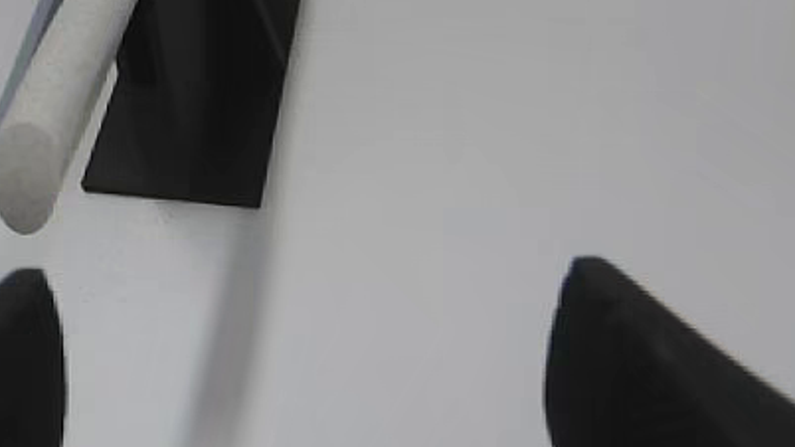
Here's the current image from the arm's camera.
the black stand at column 202, row 80 forward distance from tips along the approach axis (millimeters): 282
the black stand at column 202, row 80 horizontal side vs hand: left
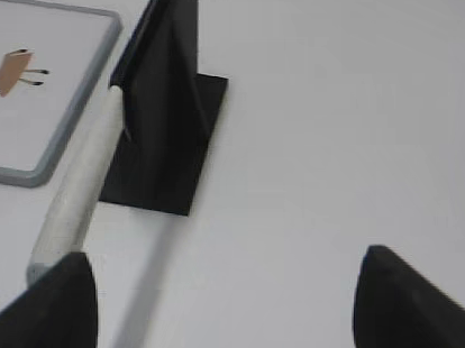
the knife handle at column 78, row 194 forward distance from tips along the approach axis (millimeters): 145
the knife handle at column 78, row 194 horizontal side vs hand: left
